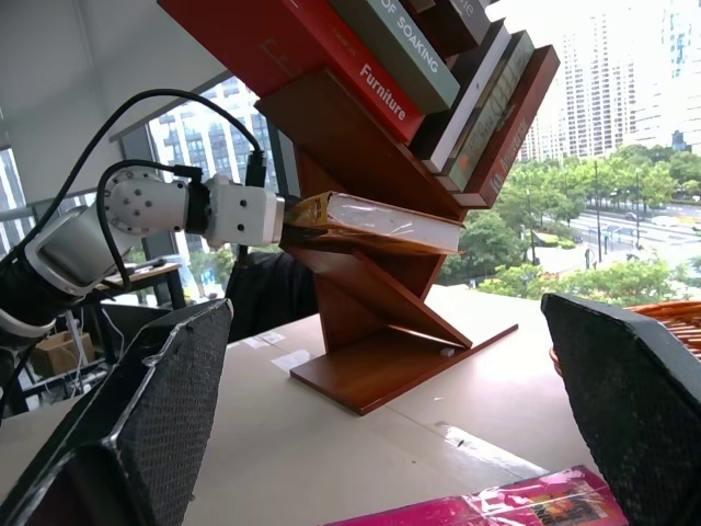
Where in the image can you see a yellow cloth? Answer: The camera can't see the yellow cloth from here.
